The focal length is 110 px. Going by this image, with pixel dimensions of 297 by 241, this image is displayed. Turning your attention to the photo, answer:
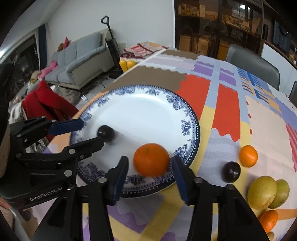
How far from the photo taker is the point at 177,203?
0.379 ft

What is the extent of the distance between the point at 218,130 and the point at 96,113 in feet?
0.755

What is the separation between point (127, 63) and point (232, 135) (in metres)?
1.115

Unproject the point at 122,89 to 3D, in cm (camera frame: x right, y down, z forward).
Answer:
(-6.3, -8.8, 24.4)

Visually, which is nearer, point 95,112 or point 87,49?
point 95,112

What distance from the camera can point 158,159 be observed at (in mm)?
122

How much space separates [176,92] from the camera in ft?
0.794

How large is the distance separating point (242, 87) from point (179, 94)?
23.2cm

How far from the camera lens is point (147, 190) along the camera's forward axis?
11.5 centimetres

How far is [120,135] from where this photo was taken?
0.180m

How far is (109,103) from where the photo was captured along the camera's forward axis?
0.225 metres

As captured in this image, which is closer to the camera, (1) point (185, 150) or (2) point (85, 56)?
(1) point (185, 150)

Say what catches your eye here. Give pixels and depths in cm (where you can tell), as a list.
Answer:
- blurred orange (151, 161)
- blue-and-white plate (148, 103): 21.8 cm
- dark plum (105, 132): 15.8 cm
- sofa (83, 55): 121.2 cm

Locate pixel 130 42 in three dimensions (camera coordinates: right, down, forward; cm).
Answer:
(-31.3, -132.5, 139.6)

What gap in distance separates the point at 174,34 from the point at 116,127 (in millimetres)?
1160

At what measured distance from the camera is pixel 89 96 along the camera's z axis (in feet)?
5.025

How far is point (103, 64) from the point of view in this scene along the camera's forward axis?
5.300 ft

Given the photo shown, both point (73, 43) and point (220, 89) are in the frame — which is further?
point (73, 43)
